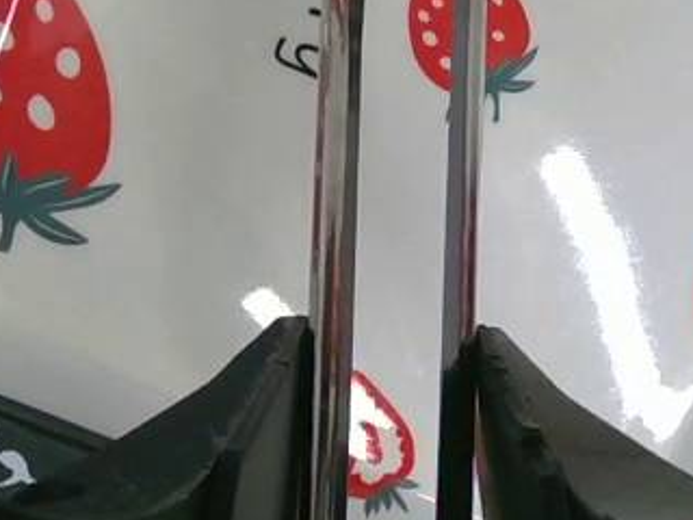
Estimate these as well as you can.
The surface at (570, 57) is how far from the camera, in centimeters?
Roughly 22.6 cm
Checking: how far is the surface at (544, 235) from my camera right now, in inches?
Roughly 9.3 in
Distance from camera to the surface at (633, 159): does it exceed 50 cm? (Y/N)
N
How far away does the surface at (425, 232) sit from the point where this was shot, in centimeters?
Roughly 24.0 cm
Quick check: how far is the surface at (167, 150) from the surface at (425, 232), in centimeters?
Roughly 7.7 cm
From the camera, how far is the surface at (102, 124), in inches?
Roughly 9.6 in
